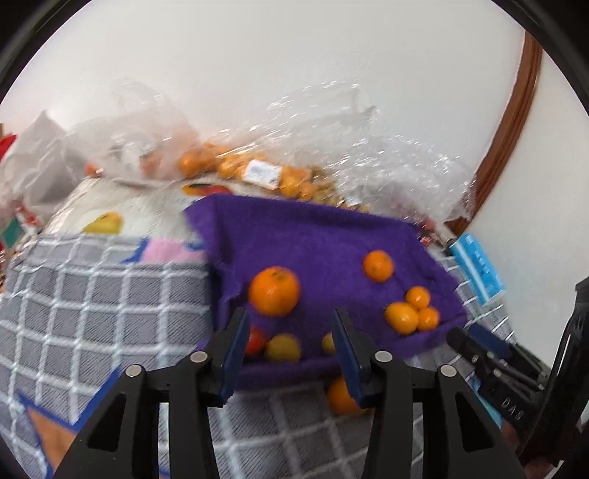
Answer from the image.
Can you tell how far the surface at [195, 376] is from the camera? 64 millimeters
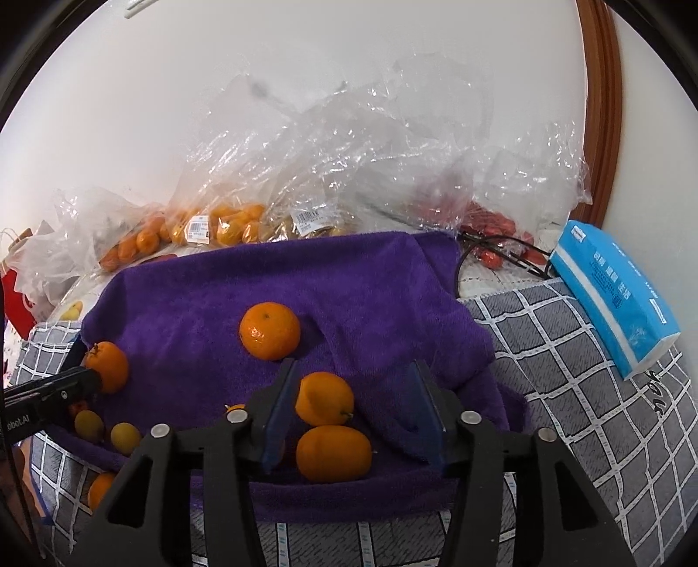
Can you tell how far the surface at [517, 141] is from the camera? 315 millimeters
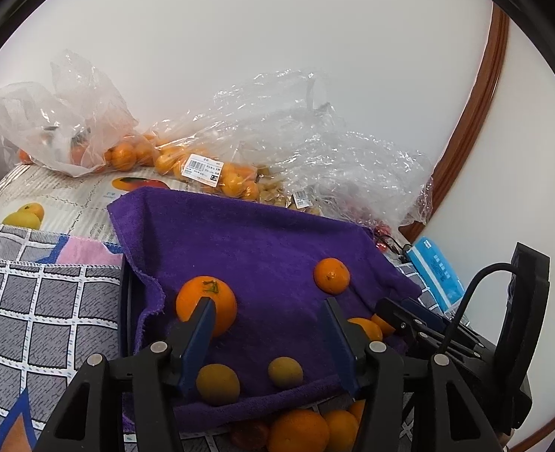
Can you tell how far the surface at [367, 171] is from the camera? 348 millimeters
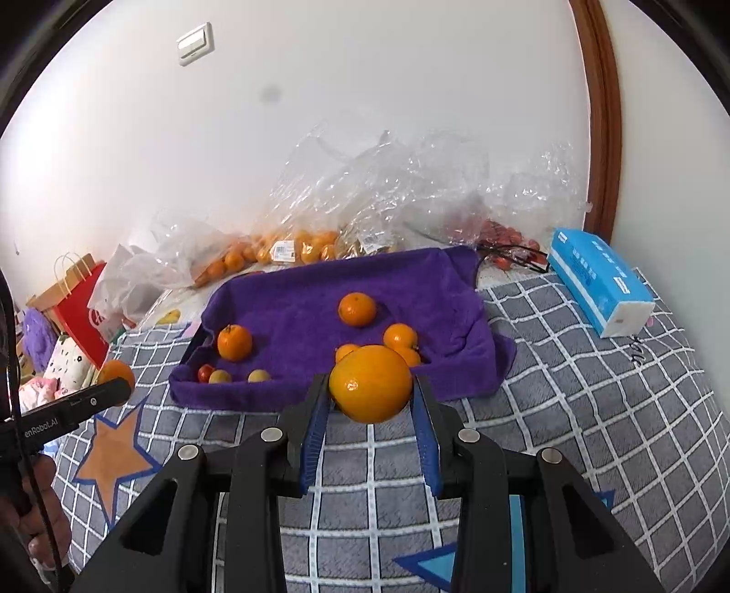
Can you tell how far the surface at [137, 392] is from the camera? 278 millimeters
